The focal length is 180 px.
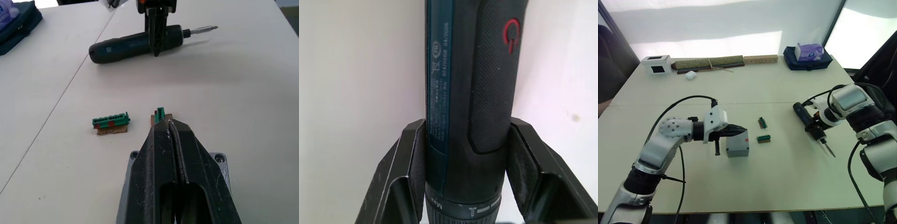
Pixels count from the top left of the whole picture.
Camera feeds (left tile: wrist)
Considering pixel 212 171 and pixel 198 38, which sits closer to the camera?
pixel 212 171

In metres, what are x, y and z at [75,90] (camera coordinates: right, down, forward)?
(-0.115, -0.032, 0.285)

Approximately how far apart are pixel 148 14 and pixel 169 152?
20.7 cm

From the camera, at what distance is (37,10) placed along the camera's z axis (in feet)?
1.60

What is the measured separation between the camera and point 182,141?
0.07m

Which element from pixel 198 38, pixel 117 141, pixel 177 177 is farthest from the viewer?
pixel 198 38

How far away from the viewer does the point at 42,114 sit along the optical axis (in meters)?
0.26

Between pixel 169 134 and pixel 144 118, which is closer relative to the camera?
pixel 169 134

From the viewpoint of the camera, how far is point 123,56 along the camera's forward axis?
12.12 inches

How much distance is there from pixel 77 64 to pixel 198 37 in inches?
8.84

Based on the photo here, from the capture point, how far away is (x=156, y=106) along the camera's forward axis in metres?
0.23

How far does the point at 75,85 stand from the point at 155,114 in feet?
0.51

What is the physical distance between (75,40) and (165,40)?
0.23 metres

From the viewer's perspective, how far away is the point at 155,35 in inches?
9.82

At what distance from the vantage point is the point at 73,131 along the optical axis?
0.746 ft

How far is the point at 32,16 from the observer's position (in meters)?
0.47

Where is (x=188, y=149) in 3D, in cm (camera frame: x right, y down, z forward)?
(1.4, 1.4, 6.5)

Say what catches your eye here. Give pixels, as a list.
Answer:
- lid (218, 161)
